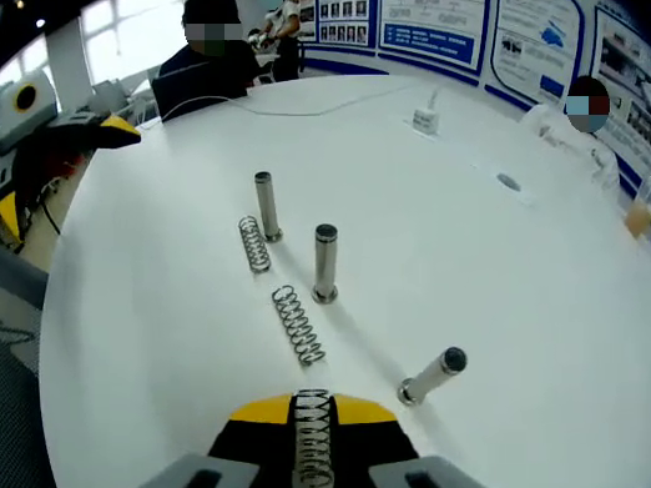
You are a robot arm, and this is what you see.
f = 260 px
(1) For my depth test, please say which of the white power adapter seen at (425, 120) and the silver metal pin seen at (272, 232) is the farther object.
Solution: the white power adapter
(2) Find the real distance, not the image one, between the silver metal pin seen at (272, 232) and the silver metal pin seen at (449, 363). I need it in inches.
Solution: 6.2 inches
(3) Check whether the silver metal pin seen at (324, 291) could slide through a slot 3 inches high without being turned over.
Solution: yes
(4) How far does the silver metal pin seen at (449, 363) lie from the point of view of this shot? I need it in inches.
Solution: 3.5 inches
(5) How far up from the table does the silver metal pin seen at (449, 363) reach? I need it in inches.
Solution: 2.2 inches
